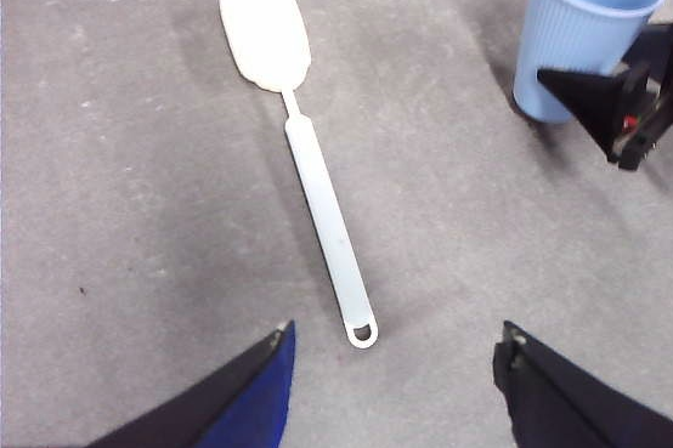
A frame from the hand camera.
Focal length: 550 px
Shove the brush near (x=323, y=199) toward the cup near (x=583, y=22): does it go right or left in this picture?
=> Right
Moving the cup near (x=583, y=22) the greatest distance sideways to touch a side border, which border, right or left, would it touch?
=> Left
